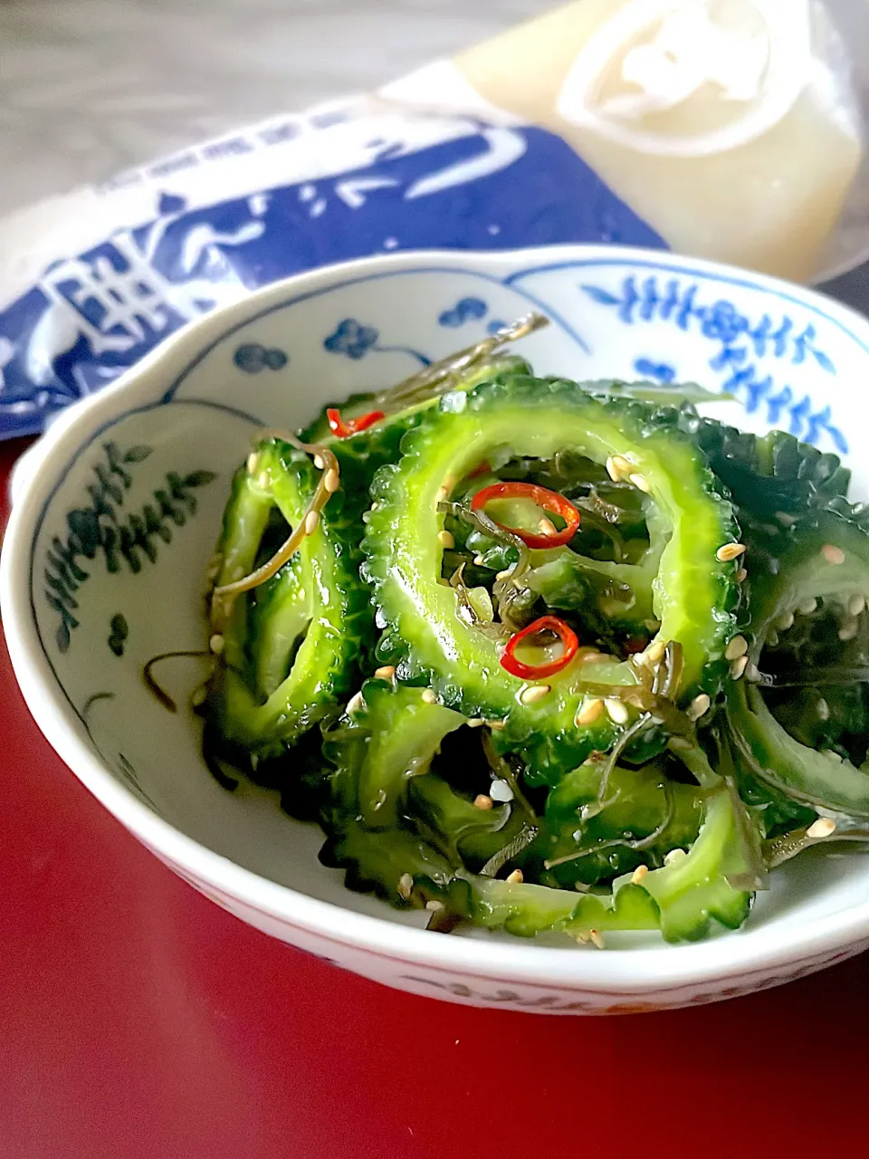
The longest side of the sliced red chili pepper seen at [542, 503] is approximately 0.4 inches.
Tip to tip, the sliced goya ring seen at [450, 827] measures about 1.7 inches.
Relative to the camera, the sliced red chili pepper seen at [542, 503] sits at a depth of 6.0 inches.
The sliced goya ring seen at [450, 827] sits 5.9 inches from the camera.
